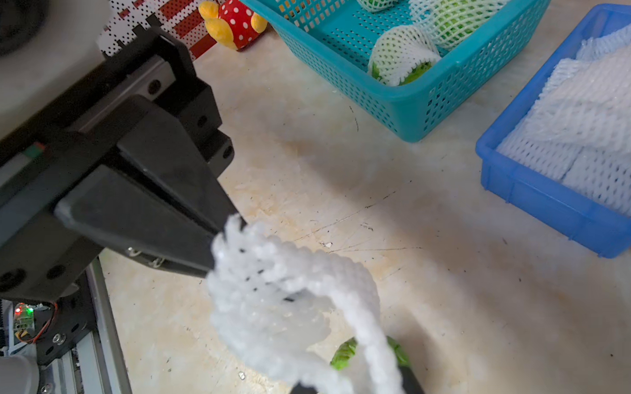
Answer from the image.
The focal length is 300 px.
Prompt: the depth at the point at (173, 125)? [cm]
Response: 11.6cm

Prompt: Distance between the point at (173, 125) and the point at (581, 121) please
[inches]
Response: 9.4in

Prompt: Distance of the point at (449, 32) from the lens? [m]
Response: 0.352m

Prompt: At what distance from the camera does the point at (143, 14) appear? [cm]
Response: 60.8cm

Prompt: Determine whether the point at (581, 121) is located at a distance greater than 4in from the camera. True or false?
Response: True

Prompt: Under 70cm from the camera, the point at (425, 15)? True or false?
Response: True

